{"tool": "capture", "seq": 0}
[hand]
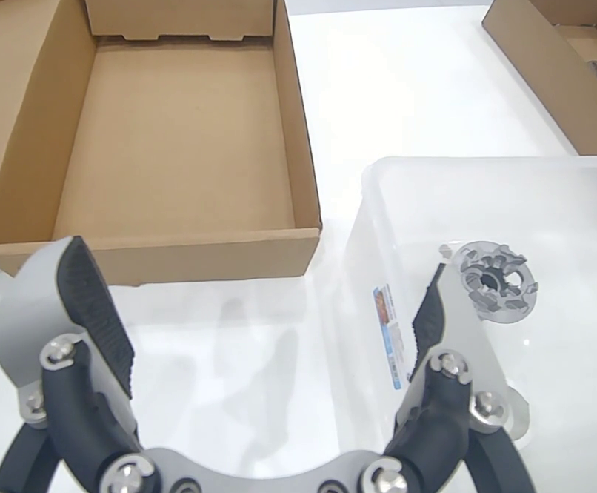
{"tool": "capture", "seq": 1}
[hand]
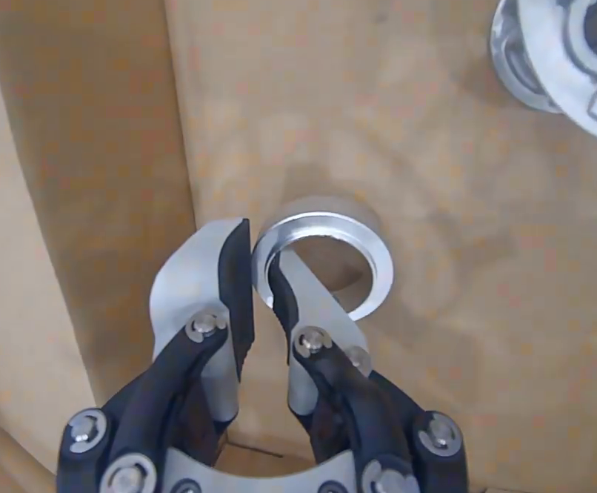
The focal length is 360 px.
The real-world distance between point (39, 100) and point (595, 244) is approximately 0.180 meters.
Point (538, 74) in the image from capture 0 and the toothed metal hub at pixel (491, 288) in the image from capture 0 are 0.317 meters apart.
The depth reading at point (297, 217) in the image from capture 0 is 0.298 meters.
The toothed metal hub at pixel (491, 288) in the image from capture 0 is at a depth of 0.255 meters.
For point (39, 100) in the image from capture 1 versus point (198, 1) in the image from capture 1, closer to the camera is point (39, 100) in the image from capture 1.
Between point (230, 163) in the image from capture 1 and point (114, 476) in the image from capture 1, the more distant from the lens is point (230, 163) in the image from capture 1.
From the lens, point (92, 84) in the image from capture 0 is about 0.348 meters away.
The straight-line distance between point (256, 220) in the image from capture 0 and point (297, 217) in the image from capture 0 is 0.036 meters.
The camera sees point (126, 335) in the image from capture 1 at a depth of 0.131 meters.
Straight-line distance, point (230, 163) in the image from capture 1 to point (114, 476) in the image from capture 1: 0.115 meters.
